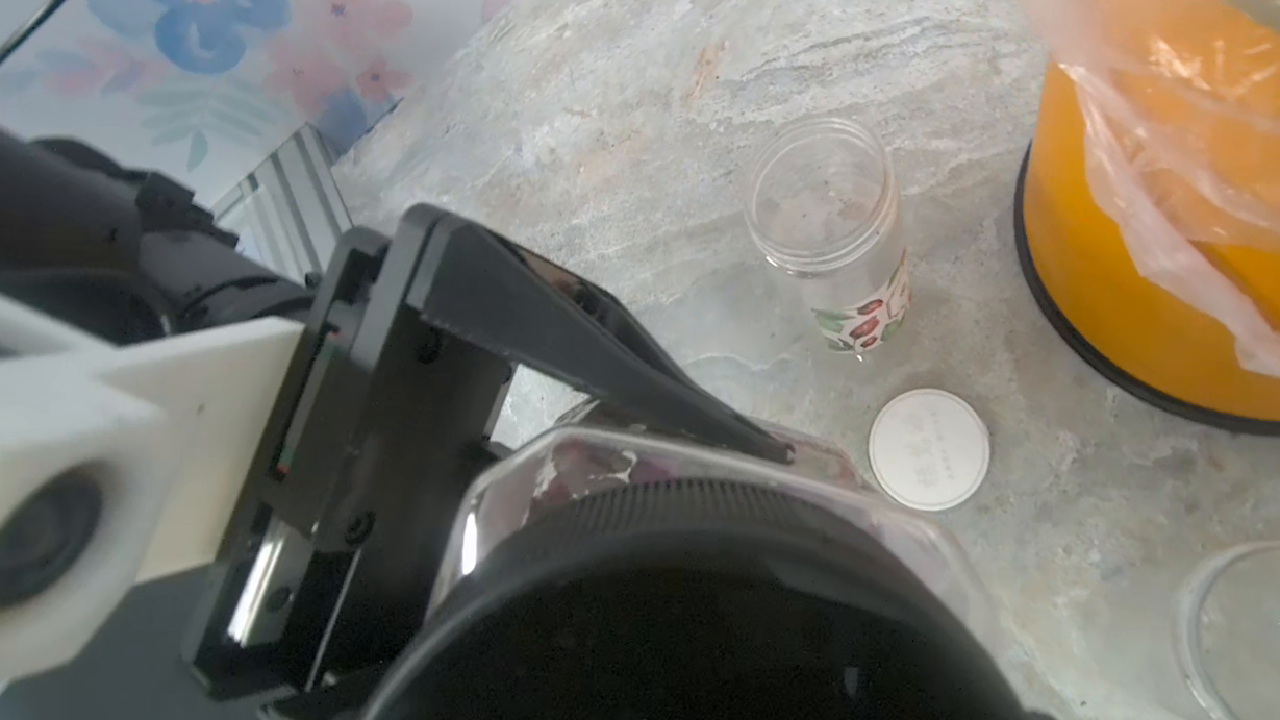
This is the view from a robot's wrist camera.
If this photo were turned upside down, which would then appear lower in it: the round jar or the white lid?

The round jar.

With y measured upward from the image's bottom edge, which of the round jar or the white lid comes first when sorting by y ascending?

The white lid.

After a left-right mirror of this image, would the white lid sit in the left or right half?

Left.

